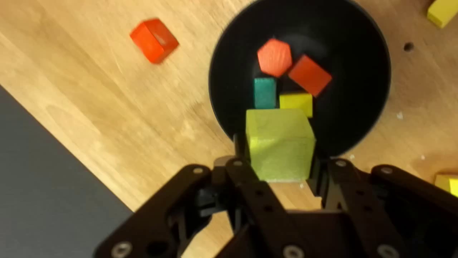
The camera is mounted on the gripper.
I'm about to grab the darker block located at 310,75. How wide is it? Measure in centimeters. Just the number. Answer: 2.7
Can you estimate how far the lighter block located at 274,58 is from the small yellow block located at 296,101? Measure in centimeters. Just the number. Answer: 5.3
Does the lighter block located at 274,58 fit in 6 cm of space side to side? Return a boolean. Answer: true
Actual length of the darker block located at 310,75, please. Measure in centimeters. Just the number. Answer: 4.0
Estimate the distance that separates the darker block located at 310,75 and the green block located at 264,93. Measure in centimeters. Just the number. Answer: 5.2
